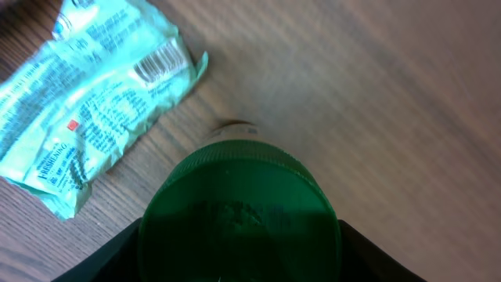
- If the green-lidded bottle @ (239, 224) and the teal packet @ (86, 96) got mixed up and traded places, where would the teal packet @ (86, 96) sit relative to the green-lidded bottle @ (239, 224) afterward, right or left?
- Right
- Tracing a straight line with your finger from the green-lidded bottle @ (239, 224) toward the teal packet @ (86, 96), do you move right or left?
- Left
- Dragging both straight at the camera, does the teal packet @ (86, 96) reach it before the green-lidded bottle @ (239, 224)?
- No
